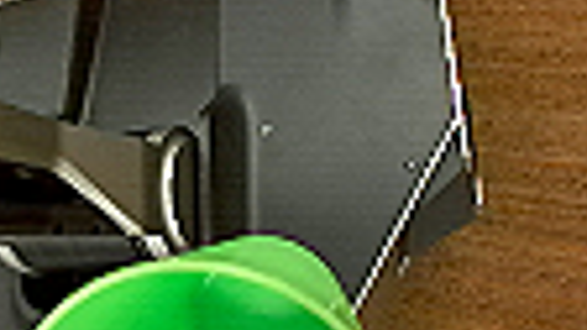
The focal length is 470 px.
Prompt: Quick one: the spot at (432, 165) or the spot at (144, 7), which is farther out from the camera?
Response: spot at (144, 7)

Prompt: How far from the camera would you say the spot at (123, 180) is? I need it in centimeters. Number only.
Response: 33.5

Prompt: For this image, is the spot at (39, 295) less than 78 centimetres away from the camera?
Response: yes

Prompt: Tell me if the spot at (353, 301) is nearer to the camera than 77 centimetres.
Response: yes

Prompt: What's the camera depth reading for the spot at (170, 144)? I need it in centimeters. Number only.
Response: 39.3

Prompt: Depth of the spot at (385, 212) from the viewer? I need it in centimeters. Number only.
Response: 40.4

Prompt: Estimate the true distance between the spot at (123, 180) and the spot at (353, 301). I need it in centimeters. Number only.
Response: 20.7

